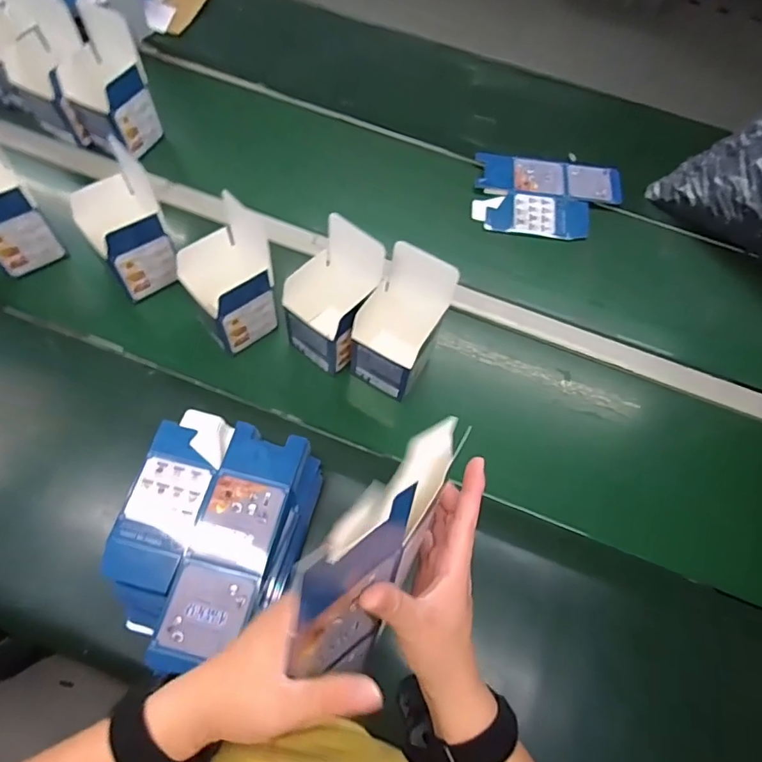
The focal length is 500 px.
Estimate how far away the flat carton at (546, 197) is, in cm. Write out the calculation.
Edge pixels: (475, 185), (621, 202)
True size ≈ 23.9 cm
Apparent size = √((621 − 475)² + (202 − 185)²) = 147 px
Distance = focal length × true size / apparent size = 500 × 23.9 / 147 = 81.3 cm
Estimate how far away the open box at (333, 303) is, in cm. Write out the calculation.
Edge pixels: (353, 223), (301, 353)
True size ≈ 17.3 cm
Apparent size = √((353 − 301)² + (353 − 223)²) = 140 px
Distance = focal length × true size / apparent size = 500 × 17.3 / 140 = 61.8 cm
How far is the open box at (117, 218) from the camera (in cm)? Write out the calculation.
Edge pixels: (110, 135), (138, 301)
True size ≈ 21.9 cm
Apparent size = √((138 − 110)² + (301 − 135)²) = 168 px
Distance = focal length × true size / apparent size = 500 × 21.9 / 168 = 65.2 cm
